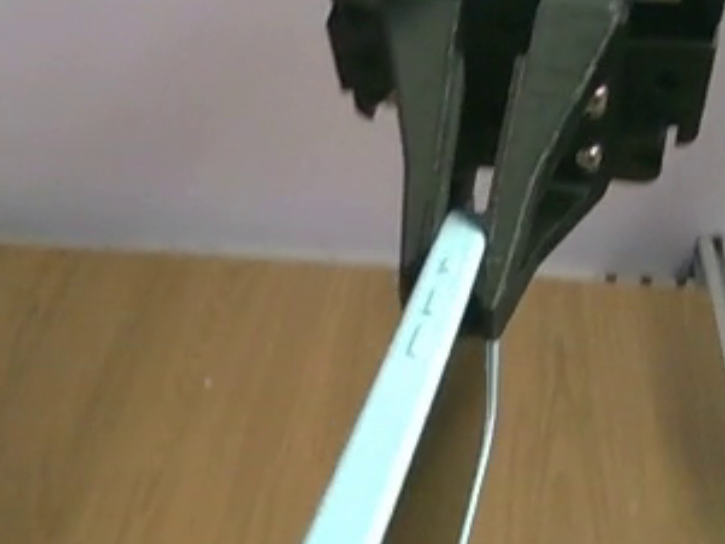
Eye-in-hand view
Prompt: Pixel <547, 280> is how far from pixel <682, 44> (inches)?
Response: 22.6 in.

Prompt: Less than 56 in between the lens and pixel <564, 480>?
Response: Yes.

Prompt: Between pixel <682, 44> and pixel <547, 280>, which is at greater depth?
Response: Pixel <547, 280>.

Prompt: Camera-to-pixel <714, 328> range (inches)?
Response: 29.9 in.

